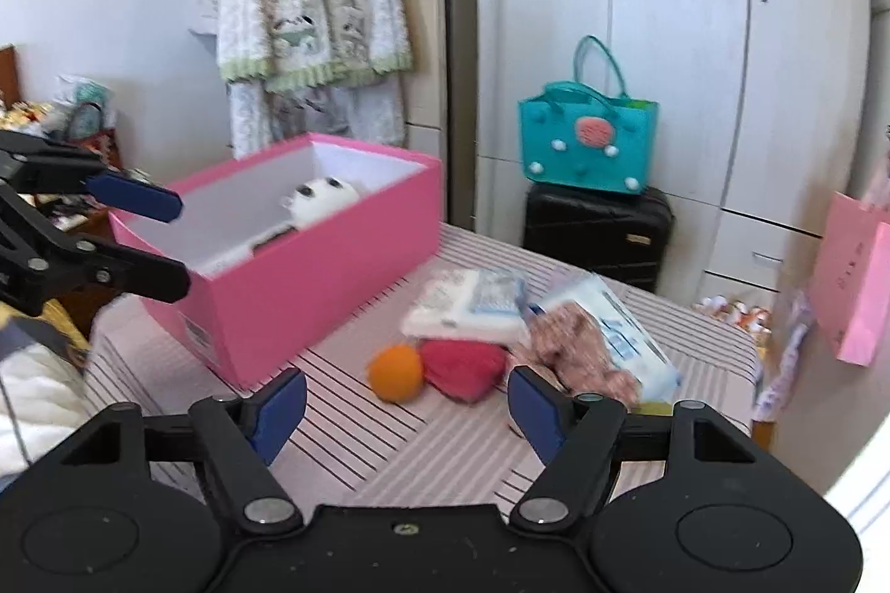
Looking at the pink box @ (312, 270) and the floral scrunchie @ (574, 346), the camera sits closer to the floral scrunchie.
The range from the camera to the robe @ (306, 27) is 105.0 cm.
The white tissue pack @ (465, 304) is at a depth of 37.2 cm.
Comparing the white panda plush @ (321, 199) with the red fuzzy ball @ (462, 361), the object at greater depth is the white panda plush.
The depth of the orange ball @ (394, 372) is 32.8 cm.
